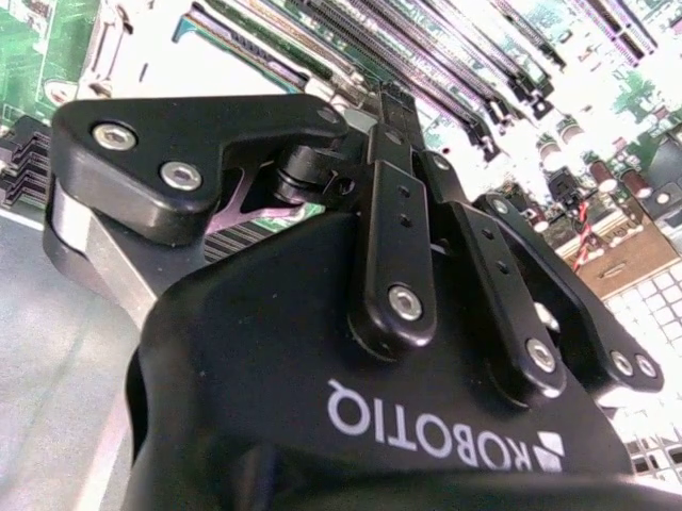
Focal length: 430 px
[request] Camera-to-spot at pixel (498, 218) range (mm)? Answer in a sentence.
[reply] I'd say 106 millimetres.
[request] What's the camera's distance to the spot at pixel (31, 451) (mm)? Tell me briefly.
[reply] Close to 137 millimetres.
[request] When you look at this photo, can you tell me which of the two, the spot at pixel (602, 34) or the spot at pixel (79, 422), is positioned farther away from the camera that took it? Tell me briefly.
[reply] Looks like the spot at pixel (79, 422).
[request] Is the spot at pixel (537, 223) further away from the camera than the spot at pixel (388, 212)? True or false?
[reply] true
[request] Estimate the distance between the camera and the spot at pixel (598, 172). I need it in mm. Answer in a sentence.
[reply] Its depth is about 164 millimetres.
[request] Give an estimate of the distance between the spot at pixel (598, 172) and the spot at pixel (31, 451). I need it in mm. Tell me briefly.
[reply] Best guess: 225 millimetres.
[request] How far does the spot at pixel (79, 422) sit from the spot at pixel (602, 34) (mm)? Tell me briefly.
[reply] Around 214 millimetres.
